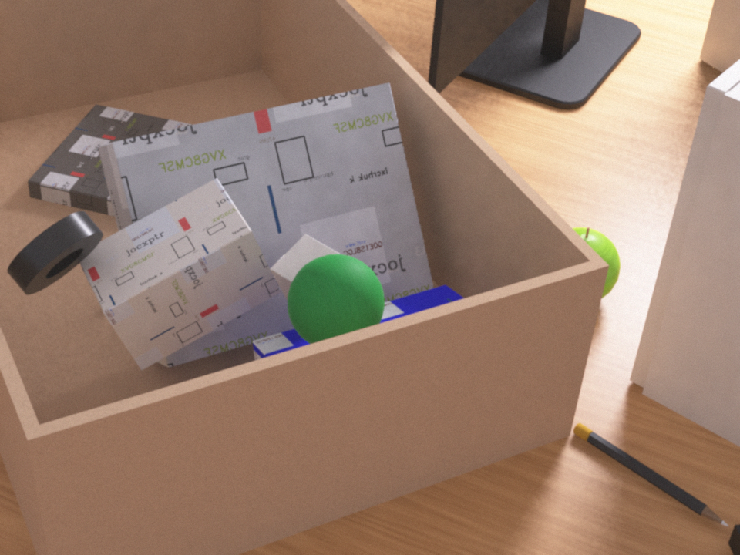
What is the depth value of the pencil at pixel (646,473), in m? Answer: 0.917 metres
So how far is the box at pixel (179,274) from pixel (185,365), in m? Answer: 0.151 metres
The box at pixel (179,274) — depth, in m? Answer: 0.855 metres
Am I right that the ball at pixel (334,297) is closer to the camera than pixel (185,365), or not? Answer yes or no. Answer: yes
